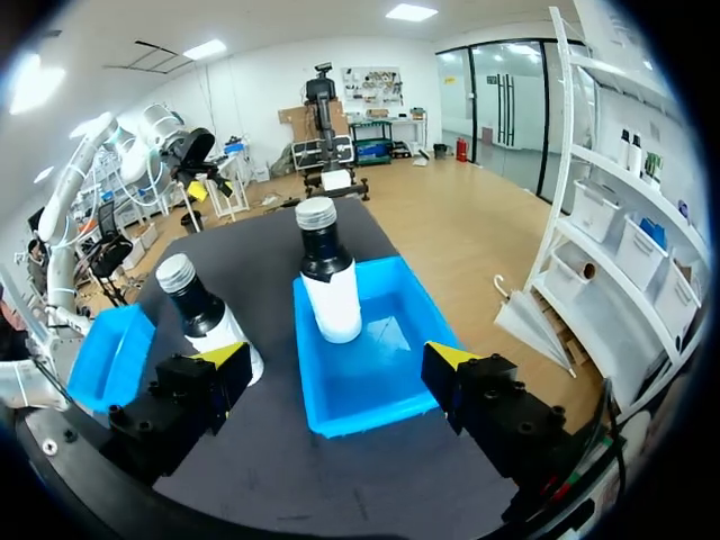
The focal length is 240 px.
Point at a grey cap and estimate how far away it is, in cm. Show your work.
Pixel: (316, 213)
Edges: (296, 218), (334, 209)
Span in pixels = √((334 - 296)² + (218 - 209)²) = 39 px
Real span ≈ 3.9 cm
Depth = focal length × real span / span in pixels = 240 × 3.9 / 39 = 24.0 cm
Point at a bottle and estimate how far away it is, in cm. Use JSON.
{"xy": [210, 326], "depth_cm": 21.4}
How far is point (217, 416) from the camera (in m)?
0.063
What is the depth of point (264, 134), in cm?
352.5
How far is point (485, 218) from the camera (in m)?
2.025
